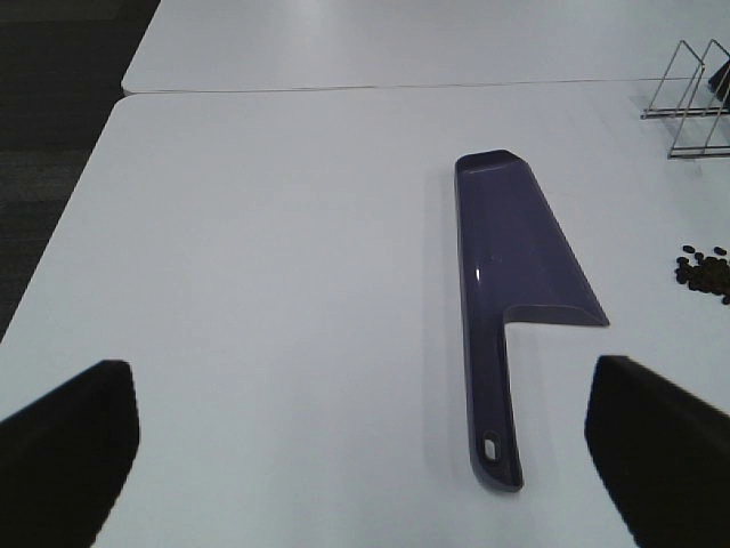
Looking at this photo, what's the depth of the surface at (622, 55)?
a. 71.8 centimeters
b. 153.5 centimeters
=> a
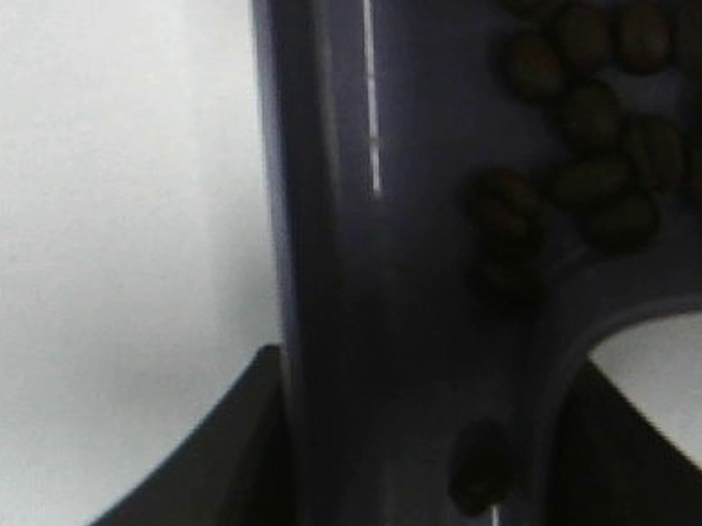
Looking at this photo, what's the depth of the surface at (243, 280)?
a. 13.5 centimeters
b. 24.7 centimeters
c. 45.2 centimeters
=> a
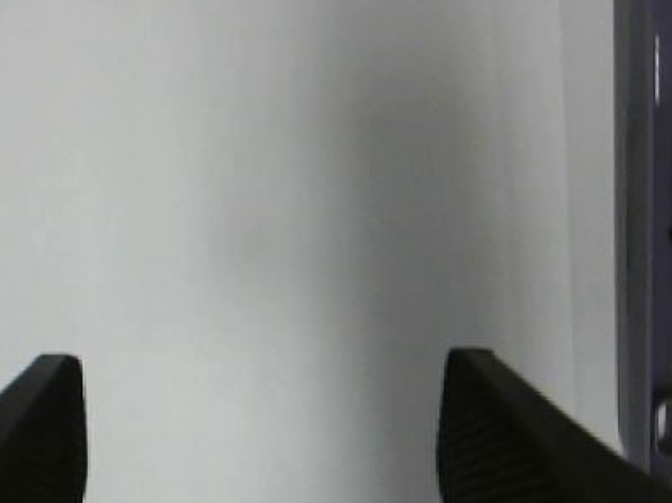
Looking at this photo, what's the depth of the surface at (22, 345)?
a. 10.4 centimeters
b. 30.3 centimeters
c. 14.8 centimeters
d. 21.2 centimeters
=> b
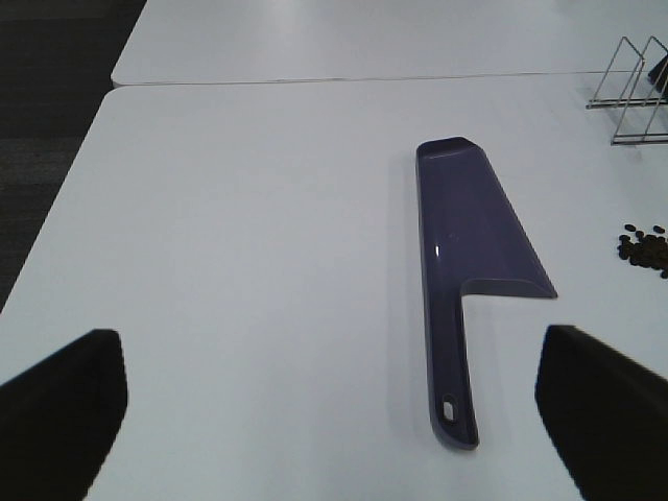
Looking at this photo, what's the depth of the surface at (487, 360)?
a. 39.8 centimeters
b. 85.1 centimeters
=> a
